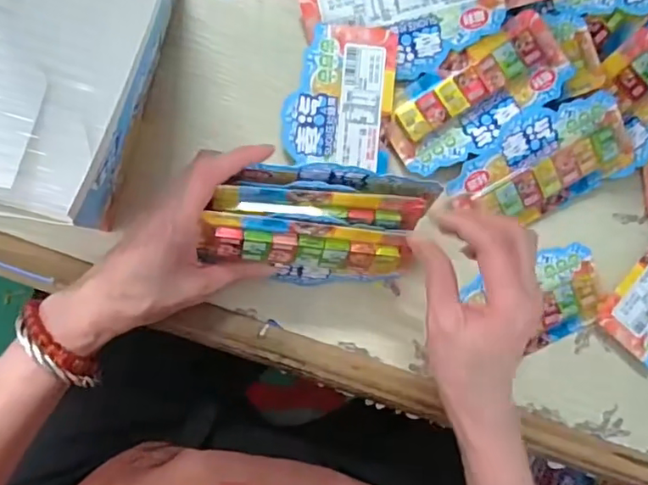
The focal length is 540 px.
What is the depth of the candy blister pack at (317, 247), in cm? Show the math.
Edge pixels: (201, 238), (408, 263)
True size ≈ 14.1 cm
Size in the image = √((408 − 201)² + (263 − 238)²) = 209 px
Distance from the camera = focal length × true size / size in the image = 540 × 14.1 / 209 = 36.4 cm
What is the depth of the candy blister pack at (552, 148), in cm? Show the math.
Edge pixels: (455, 194), (616, 99)
True size ≈ 14.1 cm
Size in the image = √((616 − 455)² + (194 − 99)²) = 187 px
Distance from the camera = focal length × true size / size in the image = 540 × 14.1 / 187 = 40.7 cm
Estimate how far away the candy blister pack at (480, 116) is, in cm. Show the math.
Edge pixels: (394, 151), (556, 39)
True size ≈ 14.8 cm
Size in the image = √((556 − 394)² + (151 − 39)²) = 197 px
Distance from the camera = focal length × true size / size in the image = 540 × 14.8 / 197 = 40.6 cm
